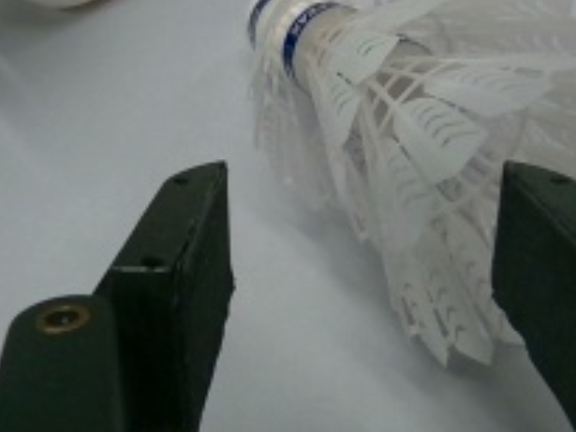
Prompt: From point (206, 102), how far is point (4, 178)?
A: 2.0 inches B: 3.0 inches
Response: B

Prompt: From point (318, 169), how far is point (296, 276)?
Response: 1.1 inches

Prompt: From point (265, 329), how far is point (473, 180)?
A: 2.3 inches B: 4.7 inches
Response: A

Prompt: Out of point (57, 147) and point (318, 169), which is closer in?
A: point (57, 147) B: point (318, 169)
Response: B

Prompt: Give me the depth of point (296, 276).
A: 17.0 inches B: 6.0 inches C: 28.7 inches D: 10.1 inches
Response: B

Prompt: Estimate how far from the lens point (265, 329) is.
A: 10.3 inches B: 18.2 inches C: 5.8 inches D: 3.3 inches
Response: C

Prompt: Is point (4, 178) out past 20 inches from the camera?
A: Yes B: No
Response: B

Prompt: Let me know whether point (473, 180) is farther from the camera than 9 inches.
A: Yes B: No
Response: B

